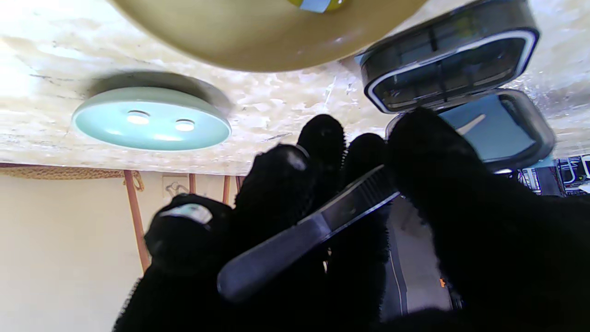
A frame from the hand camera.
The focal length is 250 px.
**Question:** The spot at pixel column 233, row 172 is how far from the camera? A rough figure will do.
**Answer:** 0.49 meters

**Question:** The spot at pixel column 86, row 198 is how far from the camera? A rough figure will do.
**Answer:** 0.36 meters

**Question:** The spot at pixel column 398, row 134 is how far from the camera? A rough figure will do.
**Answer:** 0.08 meters

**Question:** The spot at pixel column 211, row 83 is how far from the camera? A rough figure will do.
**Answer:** 0.16 meters

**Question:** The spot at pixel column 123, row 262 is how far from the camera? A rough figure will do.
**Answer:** 0.36 meters

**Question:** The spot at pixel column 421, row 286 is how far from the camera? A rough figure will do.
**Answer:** 0.76 meters

